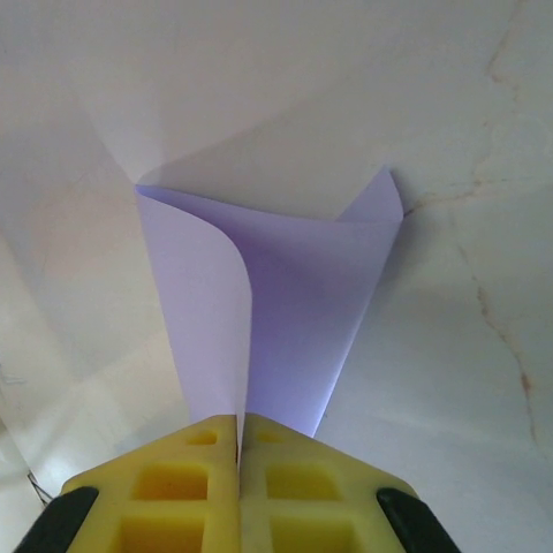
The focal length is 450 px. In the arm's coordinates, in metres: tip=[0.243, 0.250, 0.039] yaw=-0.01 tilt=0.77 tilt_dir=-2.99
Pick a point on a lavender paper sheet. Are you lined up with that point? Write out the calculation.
Lavender paper sheet: pixel (265, 293)
Spot straight below the gripper: (308, 376)
Offset right in the picture: about -0.015 m
Offset up in the picture: about 0.018 m
Picture right, in the arm's axes = (cos(yaw), sin(yaw)) = (cos(-0.01), sin(-0.01)) = (1.000, -0.010)
Picture up, in the arm's axes = (-sin(yaw), cos(yaw)) = (0.010, 1.000)
Move = offset right * picture right + offset up * picture up = -0.015 * (1.000, -0.010) + 0.018 * (0.010, 1.000) = (-0.015, 0.018) m
Goal = tip + move = (0.243, 0.250) + (-0.015, 0.018) = (0.228, 0.268) m
Distance to move = sqrt((-0.015)^2 + 0.018^2) = 0.023 m
Lined up (within 0.02 m)? 0.023 >= 0.02, so no
